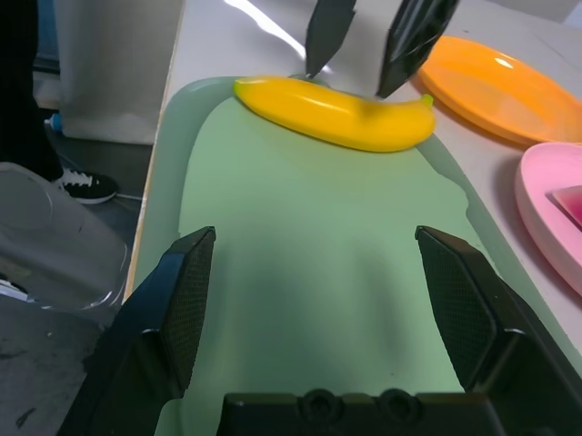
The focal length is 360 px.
- distance camera the point at (x=559, y=267)
A) 3.5 inches
B) 2.3 inches
C) 8.5 inches
D) 5.5 inches
- C
- Distance between the point at (x=366, y=282) and the point at (x=286, y=271) please
A) 1.7 inches
B) 3.9 inches
C) 1.1 inches
D) 2.6 inches
- A
- I wonder if the point at (x=289, y=164) is further away from the camera than the point at (x=230, y=367).
A) Yes
B) No
- A
